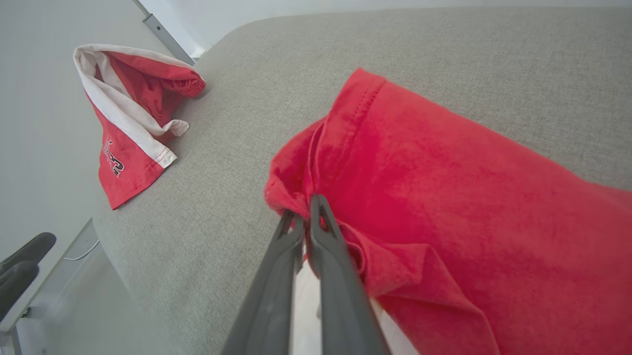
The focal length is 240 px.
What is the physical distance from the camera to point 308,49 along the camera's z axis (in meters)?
0.31

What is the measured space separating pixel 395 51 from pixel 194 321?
315 millimetres

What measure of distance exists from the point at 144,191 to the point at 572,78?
0.45 meters

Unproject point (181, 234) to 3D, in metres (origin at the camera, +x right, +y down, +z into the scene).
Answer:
(-0.141, 0.040, 0.250)

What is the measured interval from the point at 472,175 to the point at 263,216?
0.507 feet

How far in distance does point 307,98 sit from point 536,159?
19.8 cm

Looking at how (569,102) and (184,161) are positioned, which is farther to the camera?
(184,161)

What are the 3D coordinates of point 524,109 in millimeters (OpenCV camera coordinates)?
(141, -60, 158)

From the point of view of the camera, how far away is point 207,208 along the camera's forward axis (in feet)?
0.80

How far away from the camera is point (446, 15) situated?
247 millimetres

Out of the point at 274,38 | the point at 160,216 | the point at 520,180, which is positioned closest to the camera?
the point at 520,180

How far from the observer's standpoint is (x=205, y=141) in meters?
0.30

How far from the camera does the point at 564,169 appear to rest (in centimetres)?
12.9

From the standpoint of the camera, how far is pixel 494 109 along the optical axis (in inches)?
6.55

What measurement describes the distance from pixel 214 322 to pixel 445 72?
0.929ft

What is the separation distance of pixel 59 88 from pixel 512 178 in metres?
1.16

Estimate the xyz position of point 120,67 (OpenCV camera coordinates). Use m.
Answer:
(-0.248, -0.164, 0.295)

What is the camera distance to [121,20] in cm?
78.4

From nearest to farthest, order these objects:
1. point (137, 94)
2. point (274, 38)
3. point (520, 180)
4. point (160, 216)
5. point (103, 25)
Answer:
point (520, 180), point (160, 216), point (137, 94), point (274, 38), point (103, 25)

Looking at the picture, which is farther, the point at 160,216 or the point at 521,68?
the point at 160,216

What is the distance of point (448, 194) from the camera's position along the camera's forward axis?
0.14 m

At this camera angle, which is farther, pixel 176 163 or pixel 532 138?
pixel 176 163

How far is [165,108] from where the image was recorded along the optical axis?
35.8 centimetres
